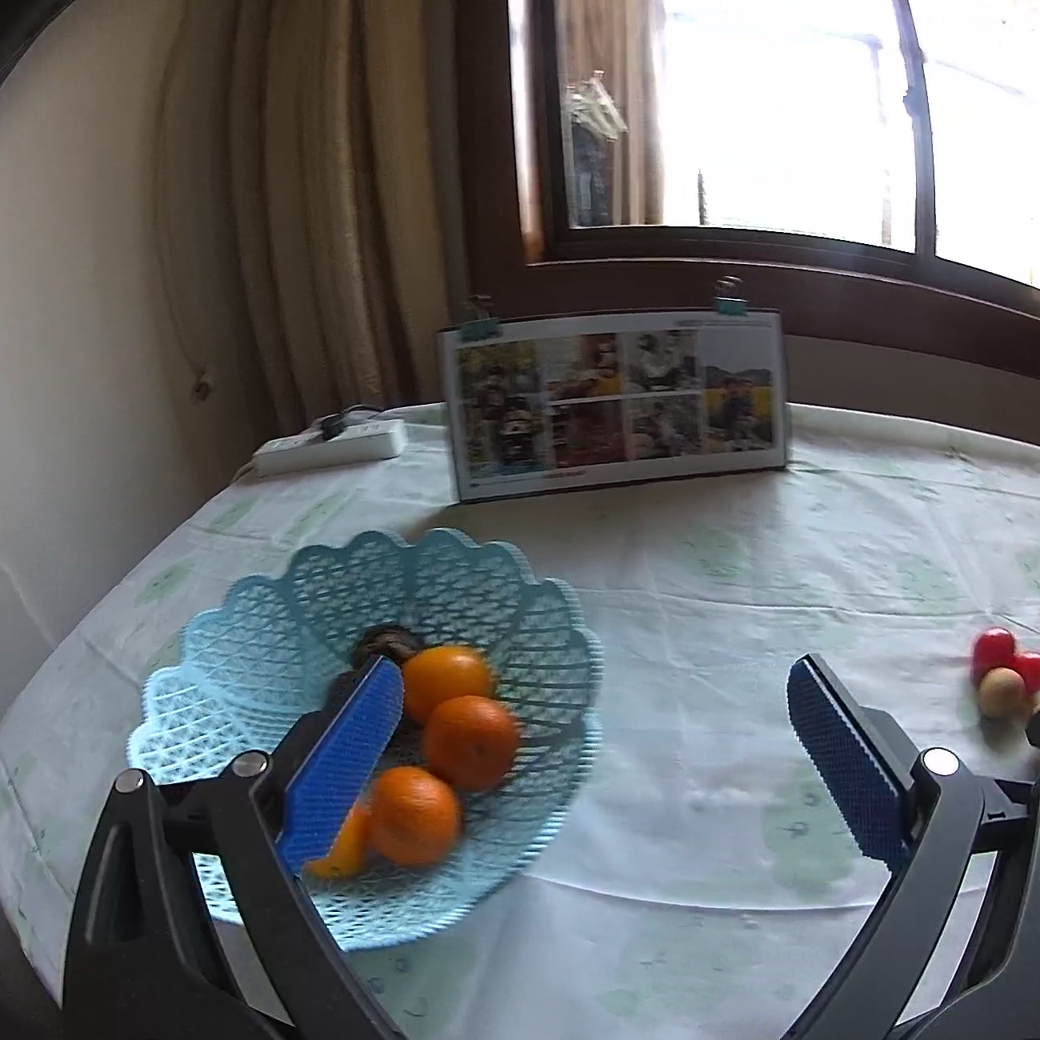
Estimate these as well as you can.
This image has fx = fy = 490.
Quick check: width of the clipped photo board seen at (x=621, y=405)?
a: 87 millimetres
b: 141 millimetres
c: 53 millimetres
b: 141 millimetres

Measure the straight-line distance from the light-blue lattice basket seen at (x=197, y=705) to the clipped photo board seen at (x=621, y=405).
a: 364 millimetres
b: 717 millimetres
a: 364 millimetres

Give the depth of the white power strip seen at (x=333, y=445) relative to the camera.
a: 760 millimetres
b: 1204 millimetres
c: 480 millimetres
c: 480 millimetres

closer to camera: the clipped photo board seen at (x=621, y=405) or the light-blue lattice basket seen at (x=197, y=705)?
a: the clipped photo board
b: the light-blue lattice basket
b: the light-blue lattice basket

